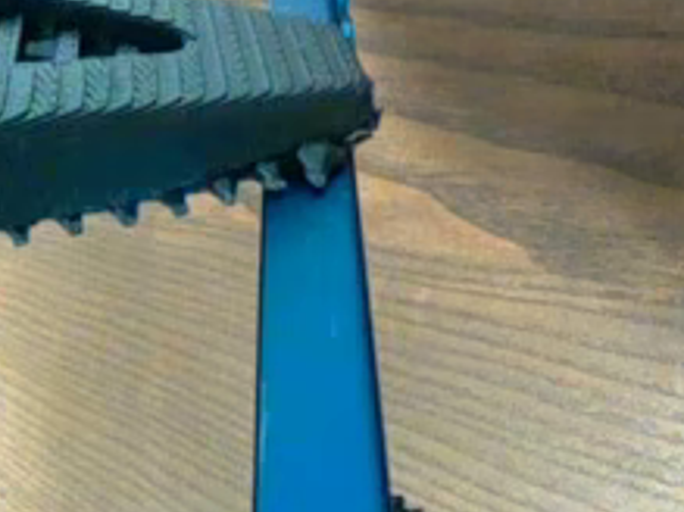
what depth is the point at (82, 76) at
Around 6.7 centimeters
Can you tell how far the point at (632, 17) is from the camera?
Around 19.6 centimeters
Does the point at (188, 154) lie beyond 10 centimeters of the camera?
No
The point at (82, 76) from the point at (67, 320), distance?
Around 28.6 centimeters
